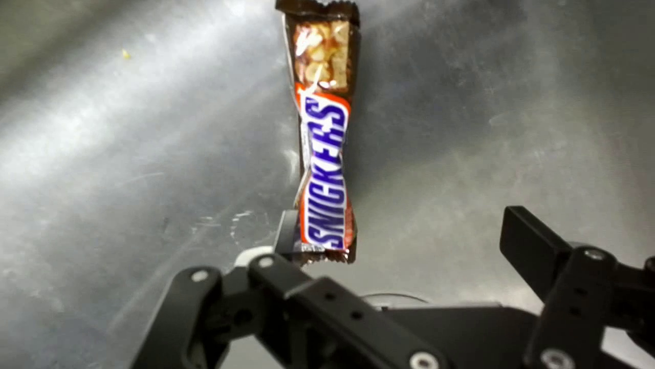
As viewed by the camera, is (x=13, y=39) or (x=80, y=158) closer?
(x=13, y=39)

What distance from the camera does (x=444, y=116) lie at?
0.619ft

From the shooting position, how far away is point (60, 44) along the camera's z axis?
0.162m

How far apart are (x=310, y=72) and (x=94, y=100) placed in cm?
10.3

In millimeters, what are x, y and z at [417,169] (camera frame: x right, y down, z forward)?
(47, -6, 200)

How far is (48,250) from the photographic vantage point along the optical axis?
202 mm

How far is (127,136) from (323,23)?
0.109 m

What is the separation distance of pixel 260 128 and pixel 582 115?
164 millimetres

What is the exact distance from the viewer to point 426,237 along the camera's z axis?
0.219m

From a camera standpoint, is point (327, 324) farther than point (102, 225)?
No

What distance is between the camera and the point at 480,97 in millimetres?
185

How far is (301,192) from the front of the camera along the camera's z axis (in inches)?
7.05

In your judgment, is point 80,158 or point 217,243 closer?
point 80,158

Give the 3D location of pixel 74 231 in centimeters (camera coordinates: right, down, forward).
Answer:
(-13.7, 2.7, 19.9)

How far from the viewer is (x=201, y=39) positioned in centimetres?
16.5

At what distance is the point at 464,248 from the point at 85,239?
0.701ft

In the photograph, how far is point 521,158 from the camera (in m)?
0.200
